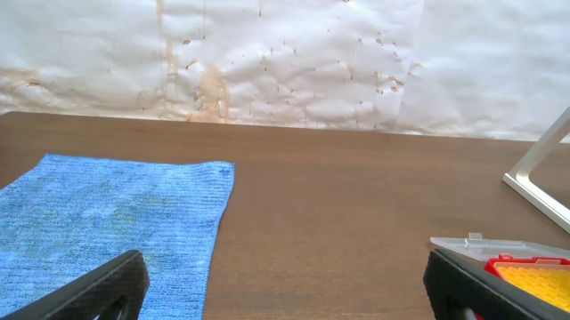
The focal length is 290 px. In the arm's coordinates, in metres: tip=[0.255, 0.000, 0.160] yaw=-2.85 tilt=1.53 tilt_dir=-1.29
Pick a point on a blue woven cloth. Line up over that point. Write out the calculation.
Blue woven cloth: pixel (90, 208)
Spot straight below the gripper: below the image
Gap right in the image ≈ -0.234 m
Gap up in the image ≈ 0.199 m
Image right, in the arm's axes = (cos(yaw), sin(yaw)) = (cos(-2.85), sin(-2.85)) = (-0.958, -0.287)
Image up, in the arm's axes = (-sin(yaw), cos(yaw)) = (0.287, -0.958)
Move = gap right × image right + gap up × image up = -0.234 × (-0.958, -0.287) + 0.199 × (0.287, -0.958) = (0.281, -0.123) m
Target = tip + move = (0.255, 0.000) + (0.281, -0.123) = (0.536, -0.123) m
Length of the move = √(0.281² + (-0.123)²) = 0.307 m
Lined up already (within 0.02 m)? 0.307 ≥ 0.02, so no
